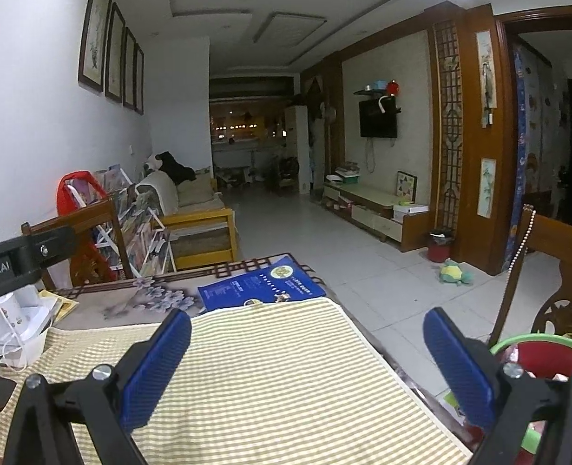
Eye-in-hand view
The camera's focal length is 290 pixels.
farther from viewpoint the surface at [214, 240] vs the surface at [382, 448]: The surface at [214, 240].
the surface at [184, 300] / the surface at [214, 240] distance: 1.58 meters.
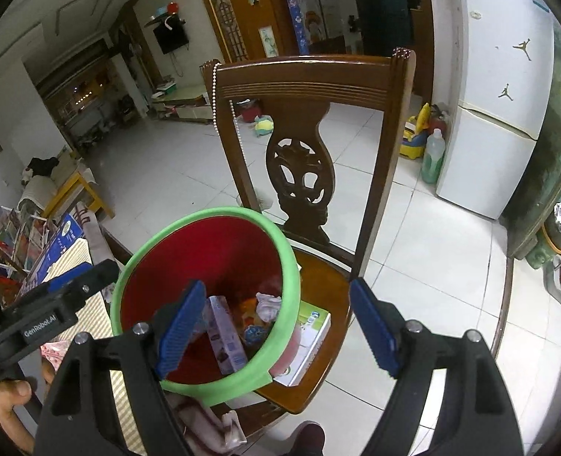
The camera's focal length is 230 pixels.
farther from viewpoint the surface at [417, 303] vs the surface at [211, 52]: The surface at [211, 52].
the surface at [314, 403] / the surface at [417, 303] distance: 0.61 meters.
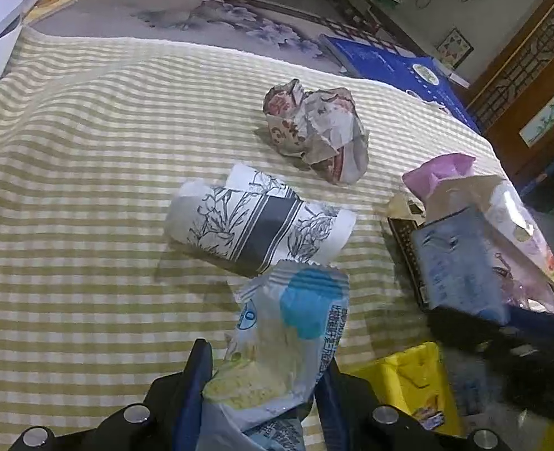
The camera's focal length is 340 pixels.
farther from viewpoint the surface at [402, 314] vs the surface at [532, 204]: The surface at [532, 204].
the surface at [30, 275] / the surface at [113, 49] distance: 0.23 meters.
